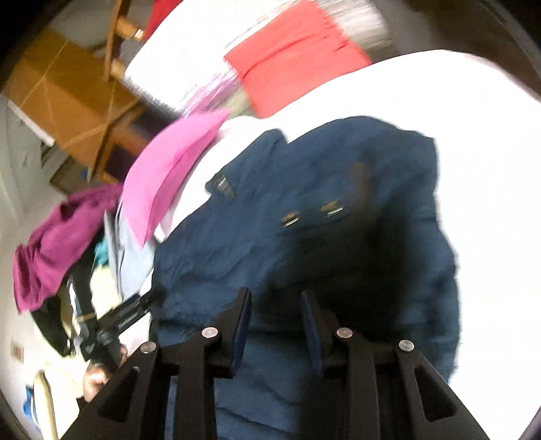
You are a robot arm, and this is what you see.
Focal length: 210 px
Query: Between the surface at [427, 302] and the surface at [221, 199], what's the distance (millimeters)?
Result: 302 millimeters.
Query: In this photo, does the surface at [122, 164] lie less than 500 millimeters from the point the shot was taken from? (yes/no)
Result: No.
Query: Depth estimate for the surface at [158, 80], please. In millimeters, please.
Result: 602 millimeters.
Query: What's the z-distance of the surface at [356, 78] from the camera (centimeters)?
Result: 32.7 centimeters.
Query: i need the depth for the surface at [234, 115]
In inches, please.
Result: 31.1 inches.
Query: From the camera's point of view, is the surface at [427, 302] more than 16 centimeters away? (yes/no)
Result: No.
